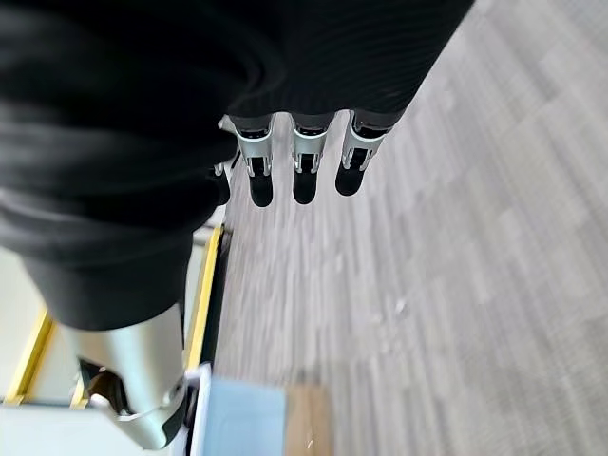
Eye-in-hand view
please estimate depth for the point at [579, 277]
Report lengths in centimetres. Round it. 48 centimetres
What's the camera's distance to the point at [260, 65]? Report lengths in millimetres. 62 millimetres
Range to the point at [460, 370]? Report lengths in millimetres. 605 millimetres
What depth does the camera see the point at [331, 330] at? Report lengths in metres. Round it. 0.98 metres
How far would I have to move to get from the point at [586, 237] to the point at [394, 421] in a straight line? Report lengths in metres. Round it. 0.53 metres
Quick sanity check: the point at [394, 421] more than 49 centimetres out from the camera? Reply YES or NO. YES
